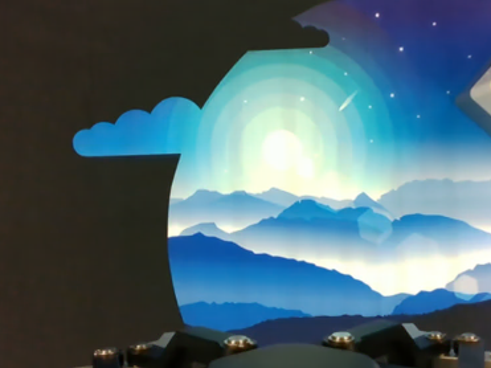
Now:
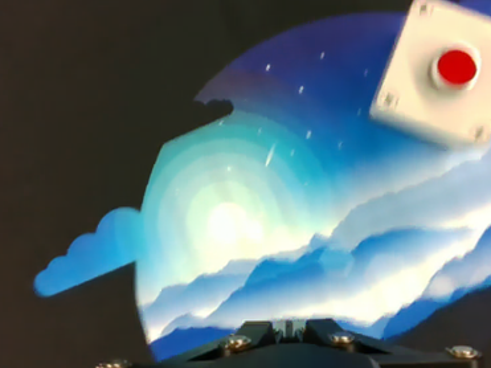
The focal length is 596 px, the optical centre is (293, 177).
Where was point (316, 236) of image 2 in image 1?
[363, 195]
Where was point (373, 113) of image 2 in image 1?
[476, 94]
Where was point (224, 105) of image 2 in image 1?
[320, 35]
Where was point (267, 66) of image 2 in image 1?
[376, 14]
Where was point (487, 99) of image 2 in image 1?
out of view
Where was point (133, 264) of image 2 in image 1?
[177, 156]
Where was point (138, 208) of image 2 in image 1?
[200, 105]
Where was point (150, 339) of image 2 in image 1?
[169, 233]
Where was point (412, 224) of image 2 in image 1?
[459, 217]
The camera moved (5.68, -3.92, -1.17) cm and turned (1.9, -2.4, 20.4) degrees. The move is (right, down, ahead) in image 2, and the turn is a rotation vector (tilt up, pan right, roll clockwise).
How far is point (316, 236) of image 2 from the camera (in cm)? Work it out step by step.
In image 1: (363, 195)
Lens distortion: small
Corrected for the turn = (363, 195) rotated by (-1.9, 2.4, -20.4) degrees = (393, 184)
Parallax in x = 393 - 316 = 77 px
Pixels from centre = 393 - 293 = 100 px
Depth = (focal length * move right - pixels from centre * move ahead) / parallax = (596 * 5.68 - 100 * (-1.17)) / 77 = (3385.28 - (-117)) / 77 = 3502.28 / 77 = 45.5 cm
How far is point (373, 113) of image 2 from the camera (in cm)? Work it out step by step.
In image 1: (476, 94)
Lens distortion: small
Corrected for the turn = (476, 94) rotated by (-1.9, 2.4, -20.4) degrees = (465, 49)
Parallax in x = 465 - 373 = 92 px
Pixels from centre = 465 - 293 = 172 px
Depth = (focal length * move right - pixels from centre * move ahead) / parallax = (596 * 5.68 - 172 * (-1.17)) / 92 = (3385.28 - (-201.24)) / 92 = 3586.52 / 92 = 39.0 cm
